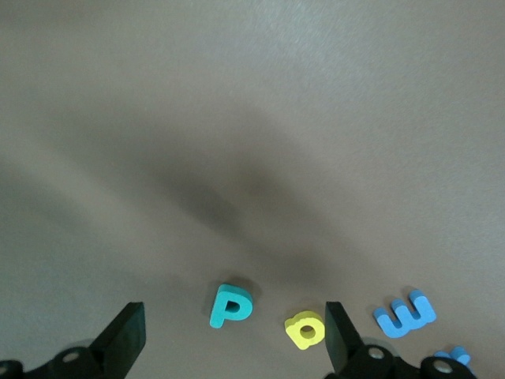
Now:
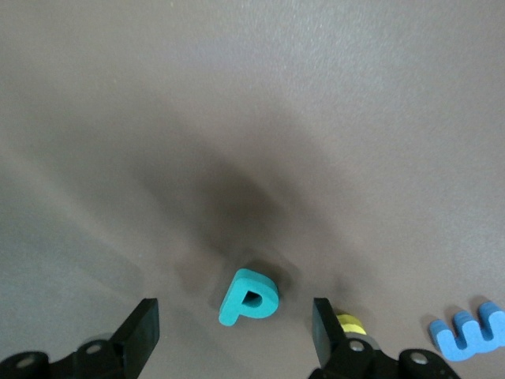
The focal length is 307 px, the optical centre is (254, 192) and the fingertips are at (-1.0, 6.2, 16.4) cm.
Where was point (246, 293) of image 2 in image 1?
[227, 302]
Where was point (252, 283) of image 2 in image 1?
[231, 295]
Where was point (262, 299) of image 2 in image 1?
[239, 306]
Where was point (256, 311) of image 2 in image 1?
[236, 315]
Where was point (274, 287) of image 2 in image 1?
[248, 296]
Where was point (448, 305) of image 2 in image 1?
[386, 296]
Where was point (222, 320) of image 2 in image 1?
[212, 323]
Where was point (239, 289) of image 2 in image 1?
[222, 299]
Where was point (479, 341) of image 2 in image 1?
[410, 320]
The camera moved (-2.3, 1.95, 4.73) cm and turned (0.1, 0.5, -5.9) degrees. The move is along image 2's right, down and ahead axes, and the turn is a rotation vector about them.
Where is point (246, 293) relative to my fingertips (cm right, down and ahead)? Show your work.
Match in image 1: (227, 302)
Lens distortion: small
Corrected for the turn = (227, 302) rotated by (-0.1, -0.5, 5.9) degrees = (213, 299)
Parallax in x = 213 - 246 = -33 px
Pixels from centre = 213 - 254 = -41 px
Depth = (focal length · move right - pixels from centre · move ahead) / parallax = (307 · (-2.3) - (-41) · 4.73) / (-33) = (-706.1 - (-193.93)) / (-33) = -512.17 / (-33) = 15.5 cm
Right of the camera = (x - centre x) · depth / focal length = (246 - 254) · 15.5 / 307 = -0.4 cm
Down from the camera = (y - centre y) · depth / focal length = (293 - 192) · 15.5 / 307 = 5.1 cm
From the fingertips = (right, down, depth) - fingertips = (-0.4, 5.1, 15.5) - (-1.0, 6.2, 16.4) = (0.6, -1.1, -0.9) cm
Would closing now pinch that exact spot? maybe
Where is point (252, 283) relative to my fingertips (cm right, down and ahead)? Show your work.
Match in image 1: (231, 295)
Lens distortion: small
Corrected for the turn = (231, 295) rotated by (-0.1, -0.5, 5.9) degrees = (218, 293)
Parallax in x = 218 - 252 = -34 px
Pixels from centre = 218 - 254 = -36 px
Depth = (focal length · move right - pixels from centre · move ahead) / parallax = (307 · (-2.3) - (-36) · 4.73) / (-34) = (-706.1 - (-170.28)) / (-34) = -535.82 / (-34) = 15.8 cm
Right of the camera = (x - centre x) · depth / focal length = (252 - 254) · 15.8 / 307 = -0.1 cm
Down from the camera = (y - centre y) · depth / focal length = (283 - 192) · 15.8 / 307 = 4.7 cm
From the fingertips = (right, down, depth) - fingertips = (-0.1, 4.7, 15.8) - (-1.0, 6.2, 16.4) = (0.9, -1.5, -0.6) cm
Would closing now pinch that exact spot? maybe
